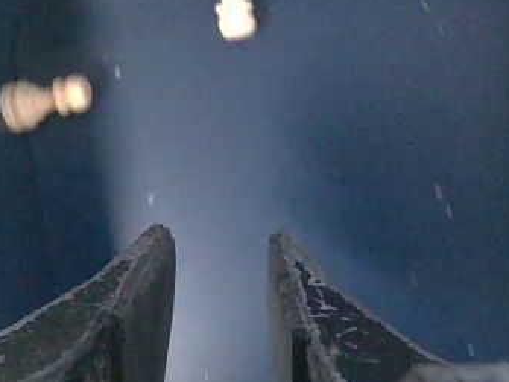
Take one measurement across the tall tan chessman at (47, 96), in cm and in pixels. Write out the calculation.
Real size ≈ 2.9 cm
Endpoints: (2, 112), (88, 83)
Size in pixels = √((88 − 2)² + (112 − 83)²) = 91 px
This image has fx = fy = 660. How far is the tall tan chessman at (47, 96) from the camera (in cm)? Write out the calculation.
Depth = focal length × real size / size in pixels = 660 × 2.9 / 91 = 21.0 cm
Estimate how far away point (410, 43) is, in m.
0.212
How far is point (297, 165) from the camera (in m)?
0.217
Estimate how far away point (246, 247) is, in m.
0.220
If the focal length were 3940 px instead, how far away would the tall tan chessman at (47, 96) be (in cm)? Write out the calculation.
Depth = focal length × real size / size in pixels = 3940 × 2.9 / 91 = 125.6 cm
